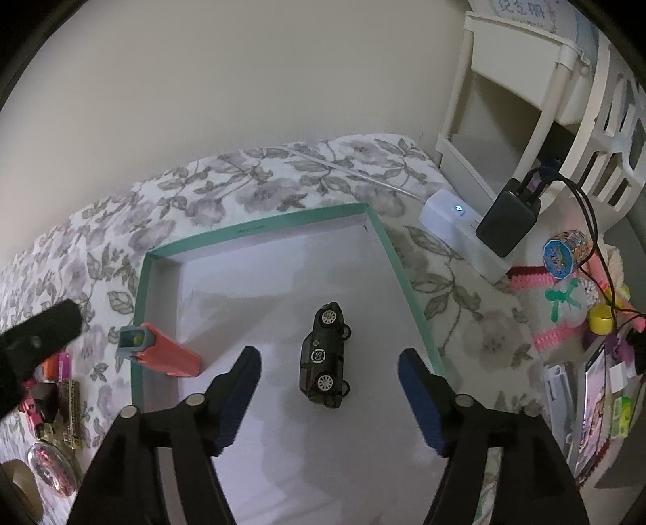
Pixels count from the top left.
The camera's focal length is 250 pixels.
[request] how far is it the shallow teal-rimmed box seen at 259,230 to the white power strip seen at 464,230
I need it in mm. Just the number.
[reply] 208
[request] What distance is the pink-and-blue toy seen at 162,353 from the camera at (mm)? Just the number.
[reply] 126
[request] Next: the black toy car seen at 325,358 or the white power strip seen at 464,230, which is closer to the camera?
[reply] black toy car
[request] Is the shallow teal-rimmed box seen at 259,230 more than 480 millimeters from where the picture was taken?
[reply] No
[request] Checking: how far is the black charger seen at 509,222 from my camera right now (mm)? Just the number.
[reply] 176
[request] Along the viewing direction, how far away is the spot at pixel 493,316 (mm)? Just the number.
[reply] 206
